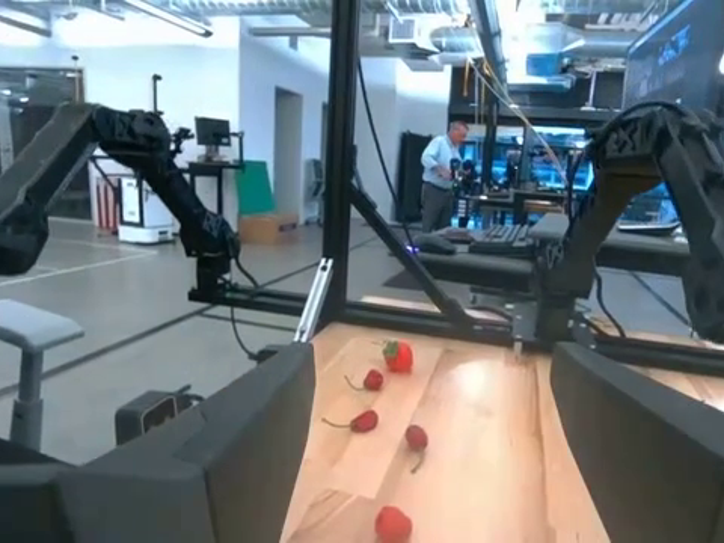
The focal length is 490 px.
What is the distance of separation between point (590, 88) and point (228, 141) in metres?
3.86

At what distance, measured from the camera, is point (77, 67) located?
559.5 centimetres

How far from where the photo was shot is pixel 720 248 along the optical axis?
0.949ft

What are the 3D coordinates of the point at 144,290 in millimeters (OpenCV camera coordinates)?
(-1659, 145, 3851)

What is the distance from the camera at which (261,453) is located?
0.07m

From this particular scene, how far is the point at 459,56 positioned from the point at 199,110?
2968 millimetres

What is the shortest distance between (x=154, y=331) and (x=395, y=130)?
3412 mm

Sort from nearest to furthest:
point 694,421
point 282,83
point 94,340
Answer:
point 694,421
point 94,340
point 282,83

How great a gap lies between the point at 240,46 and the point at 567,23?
348.9 centimetres

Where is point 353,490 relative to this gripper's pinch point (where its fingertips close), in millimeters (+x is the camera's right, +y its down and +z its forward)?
(-24, 166, 303)

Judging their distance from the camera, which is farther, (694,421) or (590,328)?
(590,328)

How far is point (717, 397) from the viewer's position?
605mm

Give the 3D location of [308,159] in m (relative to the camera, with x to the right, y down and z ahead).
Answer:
(-0.639, -1.373, 6.048)

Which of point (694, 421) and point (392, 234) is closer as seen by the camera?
point (694, 421)

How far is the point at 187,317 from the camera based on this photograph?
3.33m

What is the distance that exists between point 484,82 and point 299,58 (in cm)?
230.4

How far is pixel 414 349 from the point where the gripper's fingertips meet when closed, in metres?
0.64

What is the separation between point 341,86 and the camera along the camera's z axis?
2.466 feet

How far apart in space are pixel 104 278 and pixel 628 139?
438.5 centimetres

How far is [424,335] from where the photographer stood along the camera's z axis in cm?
79.2

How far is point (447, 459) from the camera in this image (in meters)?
0.46

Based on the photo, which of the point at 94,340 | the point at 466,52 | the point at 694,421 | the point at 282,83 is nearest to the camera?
the point at 694,421

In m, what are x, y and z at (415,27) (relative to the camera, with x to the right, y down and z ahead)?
(0.582, -2.601, 5.187)

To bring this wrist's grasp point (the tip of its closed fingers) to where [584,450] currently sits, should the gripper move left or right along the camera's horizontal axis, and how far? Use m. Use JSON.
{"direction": "right", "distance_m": 0.024}

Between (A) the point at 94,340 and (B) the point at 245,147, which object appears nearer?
(A) the point at 94,340

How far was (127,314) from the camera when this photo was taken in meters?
3.29

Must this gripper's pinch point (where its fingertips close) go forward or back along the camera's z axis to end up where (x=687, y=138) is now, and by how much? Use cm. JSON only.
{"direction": "forward", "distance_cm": 28.0}
